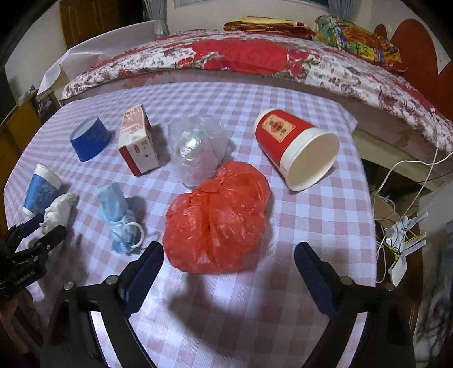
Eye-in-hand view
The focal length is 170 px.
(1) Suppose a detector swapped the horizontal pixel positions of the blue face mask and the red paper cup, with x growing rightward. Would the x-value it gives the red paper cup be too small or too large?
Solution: Too small.
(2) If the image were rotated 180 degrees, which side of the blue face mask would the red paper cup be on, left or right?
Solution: Left.
